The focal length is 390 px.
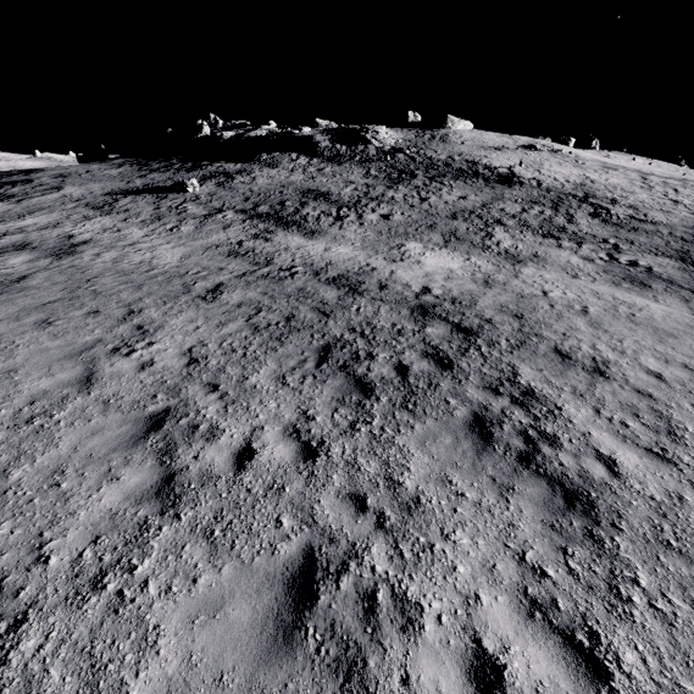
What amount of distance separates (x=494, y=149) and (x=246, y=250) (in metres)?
42.1

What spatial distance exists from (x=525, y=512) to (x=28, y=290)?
15.9 metres

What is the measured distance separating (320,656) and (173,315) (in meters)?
9.87

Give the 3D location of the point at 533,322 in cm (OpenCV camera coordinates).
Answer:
(545, -74, 1147)

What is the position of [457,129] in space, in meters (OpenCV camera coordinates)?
(17.60, -34.56, 61.14)

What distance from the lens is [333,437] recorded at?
6.83 metres

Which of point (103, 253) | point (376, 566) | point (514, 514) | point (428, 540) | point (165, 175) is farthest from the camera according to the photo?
point (165, 175)

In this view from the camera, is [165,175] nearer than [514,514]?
No

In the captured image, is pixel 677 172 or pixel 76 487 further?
pixel 677 172

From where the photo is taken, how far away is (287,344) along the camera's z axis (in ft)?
32.7

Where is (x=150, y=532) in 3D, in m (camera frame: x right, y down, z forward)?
(-2.49, 2.34, 4.99)

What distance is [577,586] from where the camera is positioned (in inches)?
180

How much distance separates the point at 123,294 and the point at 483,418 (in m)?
11.8

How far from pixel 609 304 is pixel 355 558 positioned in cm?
1259

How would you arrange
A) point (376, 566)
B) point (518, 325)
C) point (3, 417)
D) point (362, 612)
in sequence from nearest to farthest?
point (362, 612), point (376, 566), point (3, 417), point (518, 325)

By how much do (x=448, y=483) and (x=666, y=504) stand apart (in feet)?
9.99

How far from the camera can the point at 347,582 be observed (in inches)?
176

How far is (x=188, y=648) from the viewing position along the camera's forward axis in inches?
151

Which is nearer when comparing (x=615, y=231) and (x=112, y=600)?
(x=112, y=600)

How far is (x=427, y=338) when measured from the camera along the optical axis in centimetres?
1033

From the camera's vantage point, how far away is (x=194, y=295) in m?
12.9

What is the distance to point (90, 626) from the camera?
13.1 feet

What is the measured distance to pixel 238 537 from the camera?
496 centimetres
